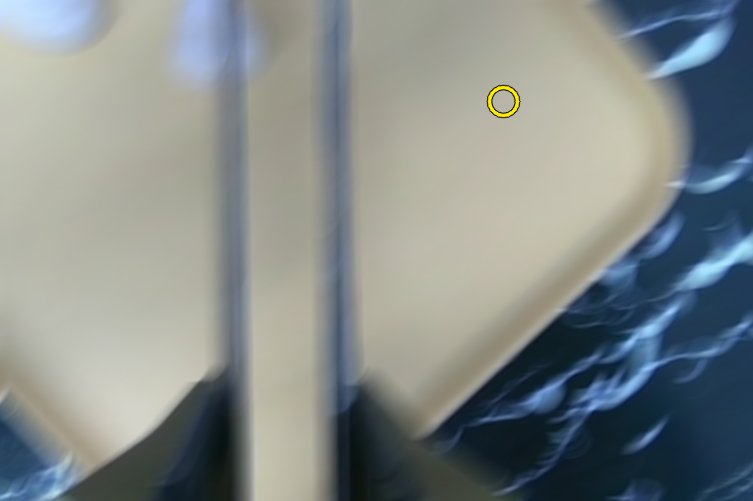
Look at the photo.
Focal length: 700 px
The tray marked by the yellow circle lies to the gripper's right.
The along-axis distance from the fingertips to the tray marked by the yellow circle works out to 118 mm.
